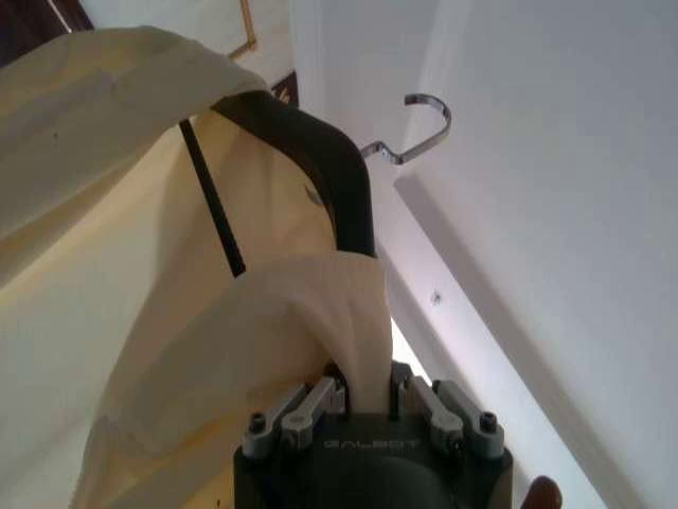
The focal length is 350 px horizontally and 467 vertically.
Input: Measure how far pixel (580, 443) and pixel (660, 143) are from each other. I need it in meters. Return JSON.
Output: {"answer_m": 1.65}
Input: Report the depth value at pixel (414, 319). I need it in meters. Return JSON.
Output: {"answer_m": 3.38}
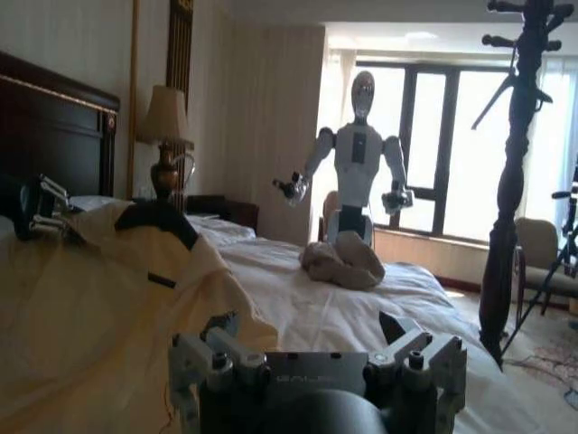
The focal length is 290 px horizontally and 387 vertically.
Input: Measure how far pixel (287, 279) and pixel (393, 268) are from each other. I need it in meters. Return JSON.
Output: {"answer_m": 0.62}
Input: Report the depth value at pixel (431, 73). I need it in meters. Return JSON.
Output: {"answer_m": 4.32}
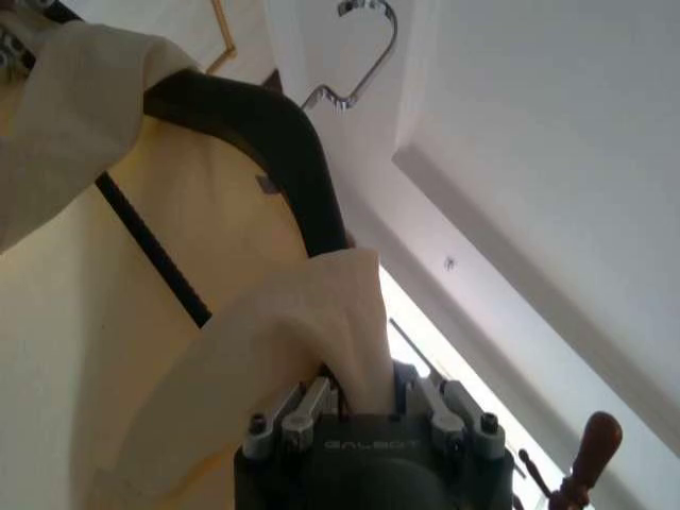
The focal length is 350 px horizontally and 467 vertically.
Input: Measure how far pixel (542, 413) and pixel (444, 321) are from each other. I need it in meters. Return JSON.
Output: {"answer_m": 1.04}
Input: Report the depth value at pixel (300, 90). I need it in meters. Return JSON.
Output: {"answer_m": 2.89}
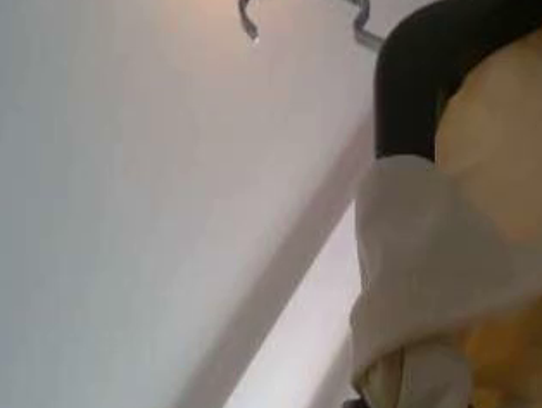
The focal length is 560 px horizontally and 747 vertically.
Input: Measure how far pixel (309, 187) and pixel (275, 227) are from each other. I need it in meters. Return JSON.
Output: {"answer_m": 0.30}
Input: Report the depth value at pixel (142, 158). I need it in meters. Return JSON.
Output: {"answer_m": 2.09}
